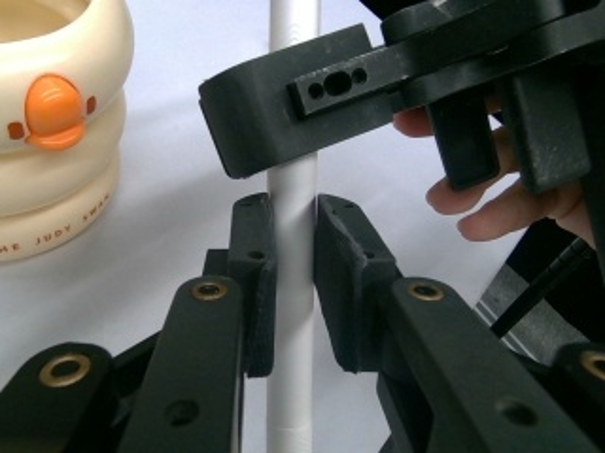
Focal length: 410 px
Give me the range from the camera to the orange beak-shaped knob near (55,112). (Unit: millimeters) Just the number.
103
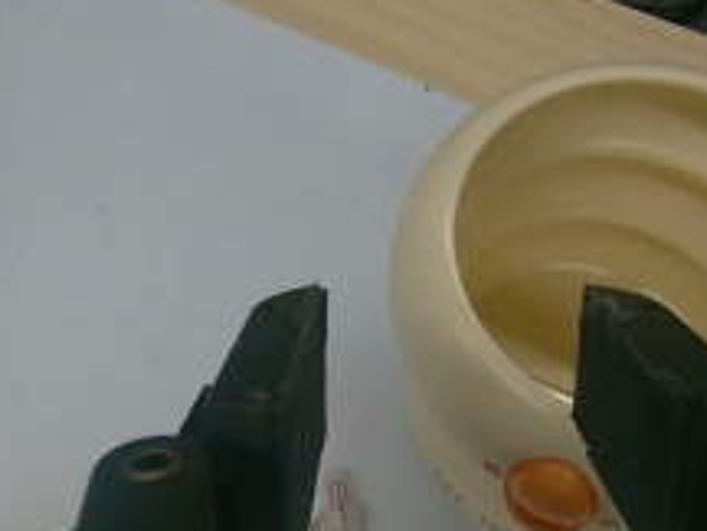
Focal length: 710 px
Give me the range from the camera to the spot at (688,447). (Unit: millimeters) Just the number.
69
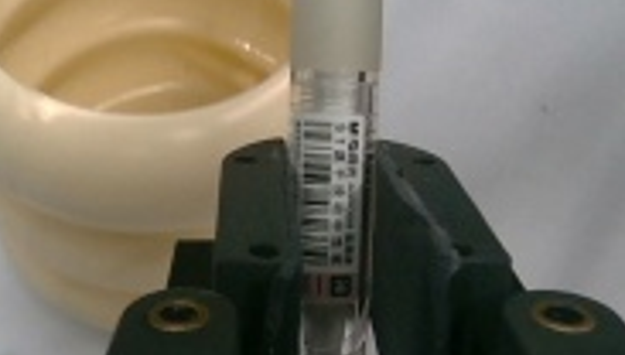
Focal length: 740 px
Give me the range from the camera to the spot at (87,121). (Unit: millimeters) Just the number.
138
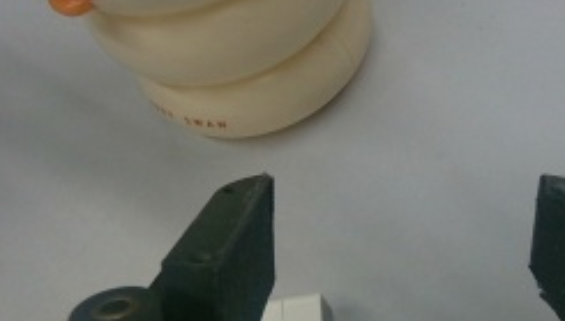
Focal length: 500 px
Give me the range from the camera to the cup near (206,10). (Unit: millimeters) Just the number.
154
